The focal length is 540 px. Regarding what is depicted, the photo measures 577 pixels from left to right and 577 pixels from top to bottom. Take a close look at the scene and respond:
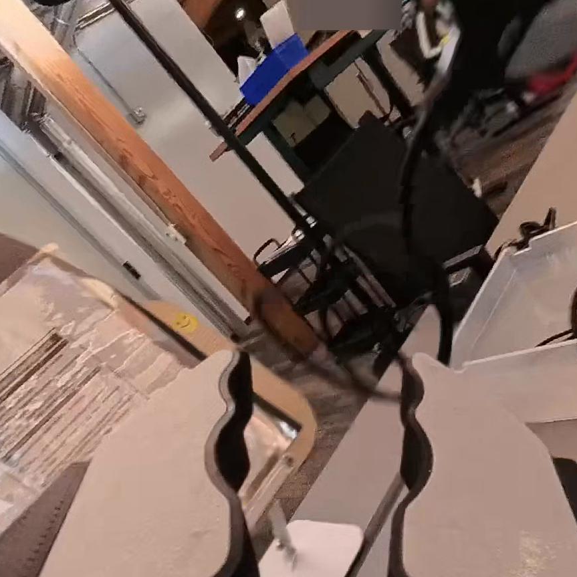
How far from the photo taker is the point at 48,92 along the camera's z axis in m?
3.146

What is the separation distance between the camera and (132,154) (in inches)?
126.21

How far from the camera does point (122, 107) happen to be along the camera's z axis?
5.575m

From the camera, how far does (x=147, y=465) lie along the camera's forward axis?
89 mm

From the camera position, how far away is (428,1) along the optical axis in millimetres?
3959

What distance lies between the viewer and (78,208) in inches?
170.75
